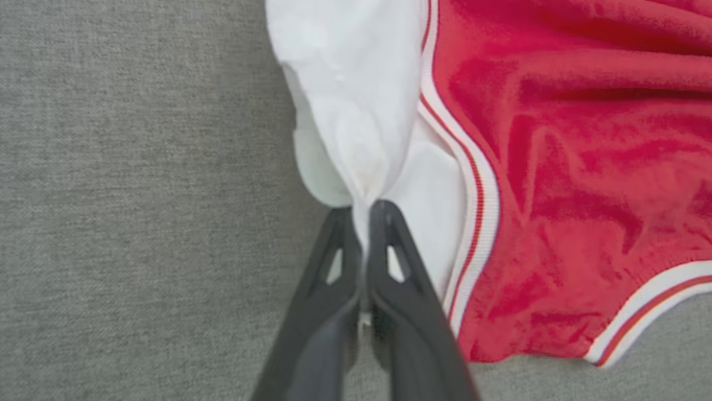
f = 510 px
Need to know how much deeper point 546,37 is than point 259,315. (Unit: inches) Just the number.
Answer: 2.4
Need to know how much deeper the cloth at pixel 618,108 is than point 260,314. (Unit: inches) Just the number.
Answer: 2.7
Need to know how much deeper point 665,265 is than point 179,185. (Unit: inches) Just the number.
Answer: 2.8
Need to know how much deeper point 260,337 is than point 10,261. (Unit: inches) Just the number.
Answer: 0.9
